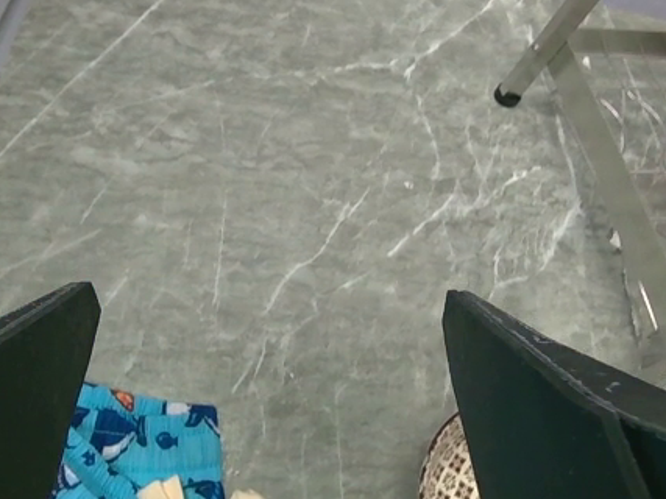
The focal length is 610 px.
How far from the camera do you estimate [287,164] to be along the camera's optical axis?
1.524ft

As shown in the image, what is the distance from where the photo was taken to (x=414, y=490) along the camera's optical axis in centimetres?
38.3

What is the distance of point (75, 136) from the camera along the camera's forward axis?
431 mm

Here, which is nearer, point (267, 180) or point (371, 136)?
point (267, 180)

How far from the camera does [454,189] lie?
492 mm

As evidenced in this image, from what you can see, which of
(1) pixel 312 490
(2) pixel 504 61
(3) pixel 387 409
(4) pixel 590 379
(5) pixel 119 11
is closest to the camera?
(4) pixel 590 379

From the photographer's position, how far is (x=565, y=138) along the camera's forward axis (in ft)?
1.793

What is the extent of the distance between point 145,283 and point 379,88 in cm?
26.0

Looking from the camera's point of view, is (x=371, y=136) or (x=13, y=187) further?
(x=371, y=136)

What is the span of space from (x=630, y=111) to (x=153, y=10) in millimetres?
443

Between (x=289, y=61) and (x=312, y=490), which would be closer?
(x=312, y=490)

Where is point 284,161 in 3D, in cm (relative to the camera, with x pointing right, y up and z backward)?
(-3.7, 6.8, -46.5)

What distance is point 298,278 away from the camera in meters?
0.426

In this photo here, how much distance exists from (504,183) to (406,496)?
260mm

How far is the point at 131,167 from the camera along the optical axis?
43.1cm

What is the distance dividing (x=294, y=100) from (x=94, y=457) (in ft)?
1.002

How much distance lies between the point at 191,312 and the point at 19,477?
29.2 cm

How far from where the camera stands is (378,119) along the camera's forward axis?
50.5cm

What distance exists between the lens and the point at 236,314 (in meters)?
0.403

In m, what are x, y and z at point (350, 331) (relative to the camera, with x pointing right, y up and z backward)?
(0.011, -0.055, -0.418)

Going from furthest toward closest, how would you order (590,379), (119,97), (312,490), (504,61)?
(504,61), (119,97), (312,490), (590,379)

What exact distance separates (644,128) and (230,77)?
1.253ft

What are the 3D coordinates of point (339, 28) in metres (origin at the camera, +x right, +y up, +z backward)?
(0.005, 0.197, -0.539)
